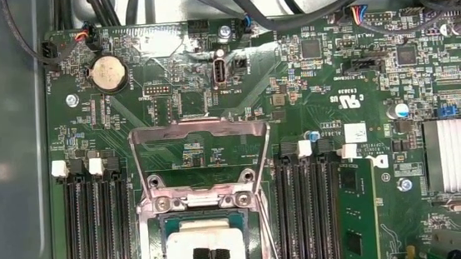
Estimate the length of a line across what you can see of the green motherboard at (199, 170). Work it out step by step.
Physical size ≈ 22.4 cm
Endpoints: (52, 170), (455, 170)
Size in the image = 455 − 52 = 403 px
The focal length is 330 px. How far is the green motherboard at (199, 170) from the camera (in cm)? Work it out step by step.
Distance from the camera = focal length × physical size / size in the image = 330 × 22.4 / 403 = 18.3 cm
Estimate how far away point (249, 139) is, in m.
0.197
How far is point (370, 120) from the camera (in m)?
0.197
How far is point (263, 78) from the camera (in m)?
0.199
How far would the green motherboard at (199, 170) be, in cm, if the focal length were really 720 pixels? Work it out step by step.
Distance from the camera = focal length × physical size / size in the image = 720 × 22.4 / 403 = 40.0 cm
